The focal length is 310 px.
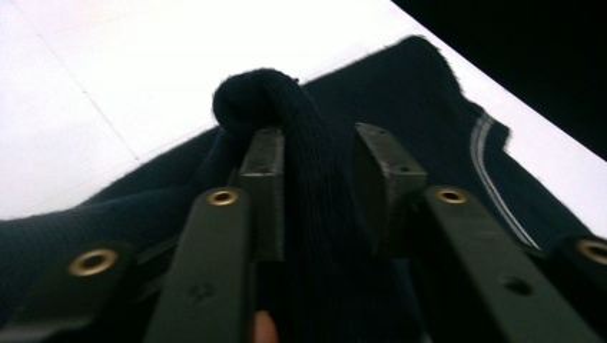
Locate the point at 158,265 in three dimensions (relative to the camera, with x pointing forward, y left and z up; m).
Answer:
(0.070, 0.033, -0.021)

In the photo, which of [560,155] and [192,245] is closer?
[192,245]

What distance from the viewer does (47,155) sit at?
143 millimetres

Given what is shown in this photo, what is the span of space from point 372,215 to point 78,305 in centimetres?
7.4

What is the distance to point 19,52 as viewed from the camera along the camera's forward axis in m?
0.17

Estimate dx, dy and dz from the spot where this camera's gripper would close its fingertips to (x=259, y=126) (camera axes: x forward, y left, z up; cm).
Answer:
(1.8, 2.2, 1.4)

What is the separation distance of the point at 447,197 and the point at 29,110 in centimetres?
19.0

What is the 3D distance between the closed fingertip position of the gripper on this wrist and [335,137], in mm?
76

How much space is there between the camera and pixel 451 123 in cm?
20.5

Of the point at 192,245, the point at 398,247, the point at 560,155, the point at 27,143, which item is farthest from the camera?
the point at 560,155

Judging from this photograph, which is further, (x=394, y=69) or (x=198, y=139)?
(x=394, y=69)

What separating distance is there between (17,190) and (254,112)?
0.11 m

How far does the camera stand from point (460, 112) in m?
0.21

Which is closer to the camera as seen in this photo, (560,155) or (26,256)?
(26,256)

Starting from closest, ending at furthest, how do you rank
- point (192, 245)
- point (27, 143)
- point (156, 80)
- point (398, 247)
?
point (192, 245) → point (398, 247) → point (27, 143) → point (156, 80)

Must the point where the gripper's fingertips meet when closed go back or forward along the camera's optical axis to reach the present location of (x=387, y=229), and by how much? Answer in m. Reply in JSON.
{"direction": "back", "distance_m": 0.022}

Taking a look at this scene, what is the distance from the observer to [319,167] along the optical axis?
10.4 centimetres

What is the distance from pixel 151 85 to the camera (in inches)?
7.08

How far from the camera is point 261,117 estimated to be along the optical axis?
12.5cm

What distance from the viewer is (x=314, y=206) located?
3.98 inches

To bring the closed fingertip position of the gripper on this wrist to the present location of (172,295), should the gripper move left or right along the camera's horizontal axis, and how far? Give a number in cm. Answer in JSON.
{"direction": "left", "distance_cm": 2.6}

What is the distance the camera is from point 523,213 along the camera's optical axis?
0.632 ft

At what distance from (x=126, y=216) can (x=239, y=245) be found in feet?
0.24

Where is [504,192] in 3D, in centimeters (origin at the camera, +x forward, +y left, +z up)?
(19.5, -12.7, -1.3)

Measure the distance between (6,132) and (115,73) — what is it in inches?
2.33

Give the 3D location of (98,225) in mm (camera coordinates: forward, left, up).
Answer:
(109, 73, -19)

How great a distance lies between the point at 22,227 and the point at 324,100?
0.499 ft
